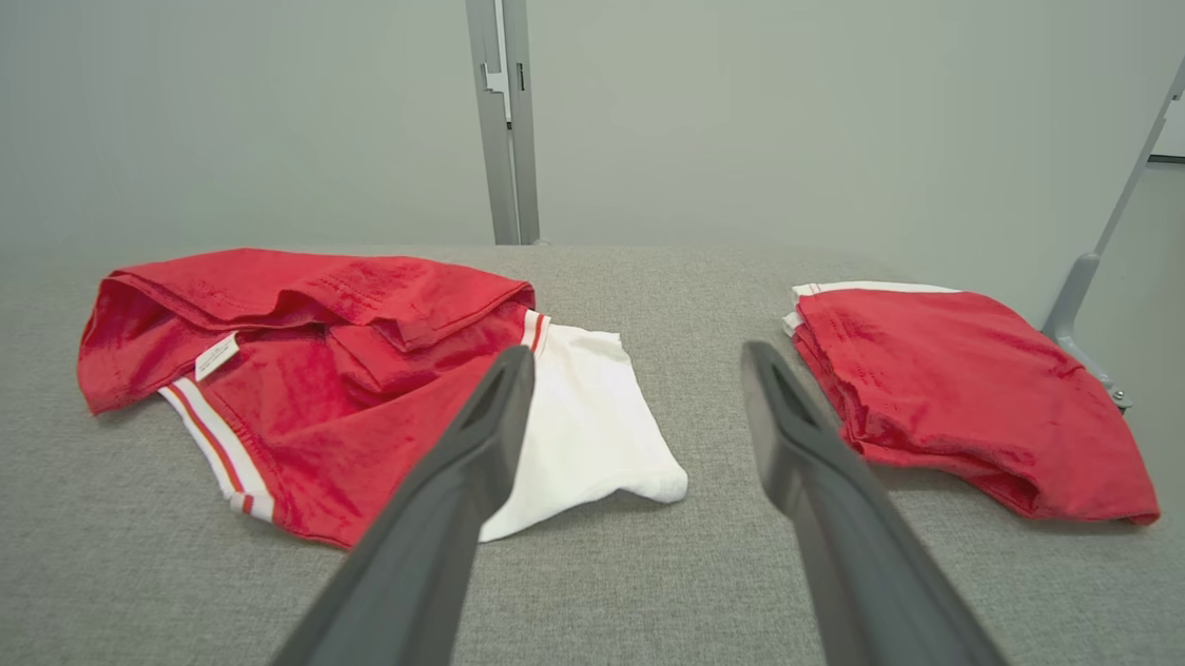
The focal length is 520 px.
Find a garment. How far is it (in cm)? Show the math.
Location: (368, 334)
Endpoints: (81, 387), (650, 416)
Apparent size = sqrt((650 - 81)^2 + (416 - 387)^2) = 570 px
True size ≈ 30.2 cm
Distance = focal length * true size / apparent size = 520 * 30.2 / 570 = 27.6 cm
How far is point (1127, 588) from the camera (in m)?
0.217
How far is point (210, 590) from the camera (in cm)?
20.3
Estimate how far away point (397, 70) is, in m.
0.706
